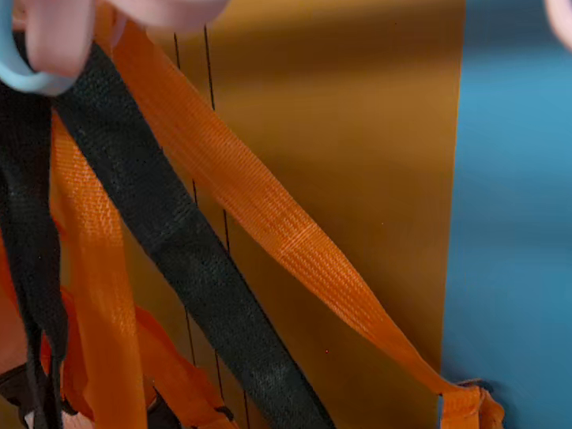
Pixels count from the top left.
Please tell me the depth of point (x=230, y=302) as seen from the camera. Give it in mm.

210 mm

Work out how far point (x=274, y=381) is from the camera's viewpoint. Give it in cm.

23 cm

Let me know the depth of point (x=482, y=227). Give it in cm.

34 cm

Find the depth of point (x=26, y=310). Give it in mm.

168 mm

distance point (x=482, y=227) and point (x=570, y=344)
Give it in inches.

3 in

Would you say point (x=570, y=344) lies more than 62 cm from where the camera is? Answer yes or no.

no

